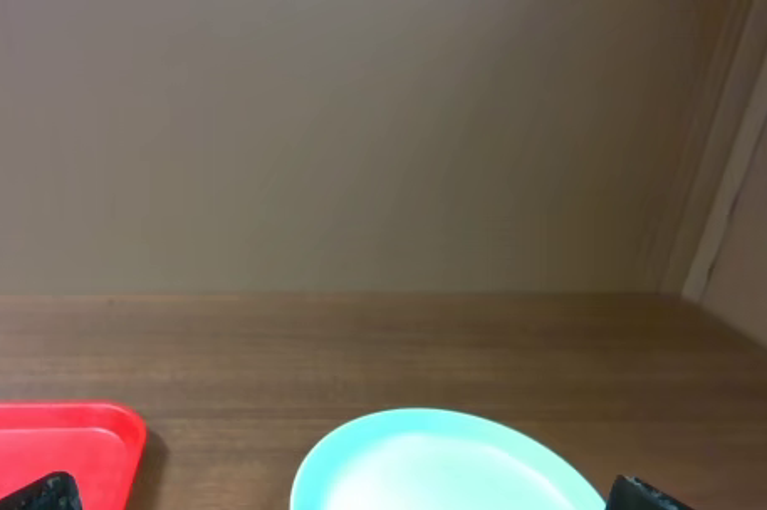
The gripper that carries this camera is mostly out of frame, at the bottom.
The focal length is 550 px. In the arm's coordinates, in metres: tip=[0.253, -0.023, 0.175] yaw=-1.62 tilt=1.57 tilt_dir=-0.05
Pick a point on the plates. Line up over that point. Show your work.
Plates: at (448, 502)
Where the gripper would land: below the picture
Offset right in the picture: about 0.075 m
Offset up in the picture: about 0.181 m
Picture right, in the arm's axes = (cos(yaw), sin(yaw)) = (cos(-1.62), sin(-1.62)) = (-0.049, -0.999)
Picture up, in the arm's axes = (-sin(yaw), cos(yaw)) = (0.999, -0.049)
Move = offset right * picture right + offset up * picture up = 0.075 * (-0.049, -0.999) + 0.181 * (0.999, -0.049) = (0.177, -0.084) m
Goal = tip + move = (0.253, -0.023) + (0.177, -0.084) = (0.430, -0.107) m
Distance to move = sqrt(0.177^2 + (-0.084)^2) = 0.196 m
Lined up before the move (within 0.02 m)? 0.196 >= 0.02, so no
